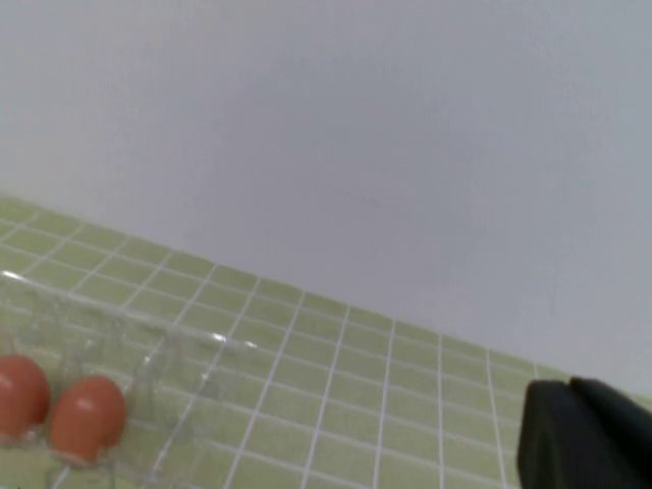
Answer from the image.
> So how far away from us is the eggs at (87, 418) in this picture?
37.2 centimeters
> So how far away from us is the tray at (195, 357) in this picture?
49.9 centimeters
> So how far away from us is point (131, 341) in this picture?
49.8 centimeters
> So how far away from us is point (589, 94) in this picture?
49.3 centimeters
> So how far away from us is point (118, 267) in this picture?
58.2 centimeters
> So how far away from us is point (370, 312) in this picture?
62.2 centimeters
